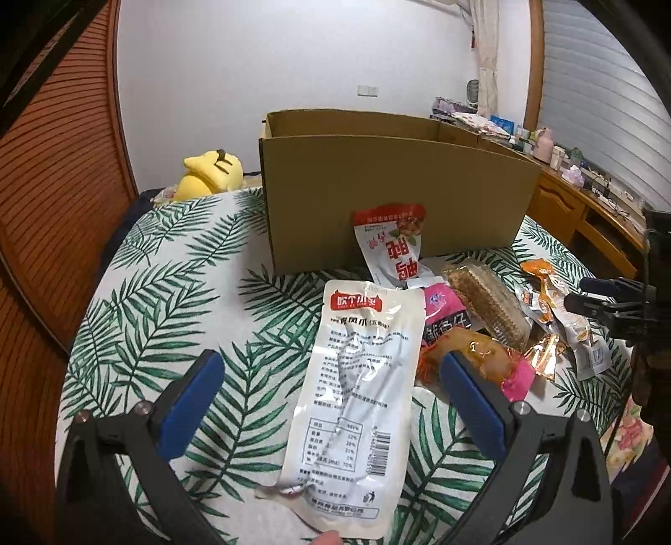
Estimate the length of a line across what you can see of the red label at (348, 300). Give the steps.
True span: about 3.8 cm
Endpoints: (330, 300), (381, 302)
Apparent span = sqrt((381 - 330)^2 + (302 - 300)^2) = 51 px
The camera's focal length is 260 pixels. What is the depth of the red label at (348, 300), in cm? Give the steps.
Depth = focal length * true span / apparent span = 260 * 3.8 / 51 = 19.4 cm
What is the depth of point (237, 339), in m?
0.179
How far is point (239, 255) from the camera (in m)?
0.256
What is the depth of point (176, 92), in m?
1.240
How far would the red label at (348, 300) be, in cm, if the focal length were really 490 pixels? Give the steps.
Depth = focal length * true span / apparent span = 490 * 3.8 / 51 = 36.5 cm
